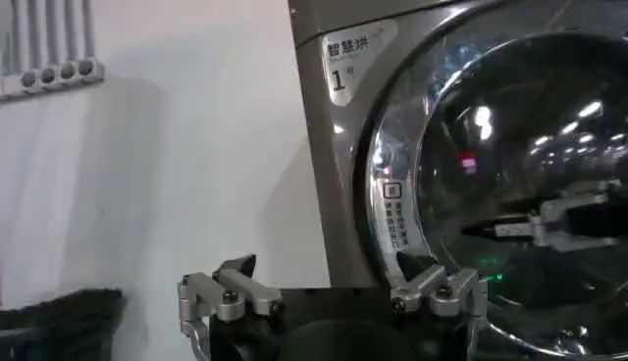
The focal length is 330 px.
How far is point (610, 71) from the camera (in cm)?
46.1
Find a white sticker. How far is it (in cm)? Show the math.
Location: (354, 45)
Edge pixels: (326, 35), (370, 66)
Apparent size = sqrt((370 - 326)**2 + (66 - 35)**2) = 54 px
Real size ~ 8.8 cm
Depth = focal length * real size / apparent size = 330 * 8.8 / 54 = 53.8 cm
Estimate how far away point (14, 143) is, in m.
1.468
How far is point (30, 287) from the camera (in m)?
1.377
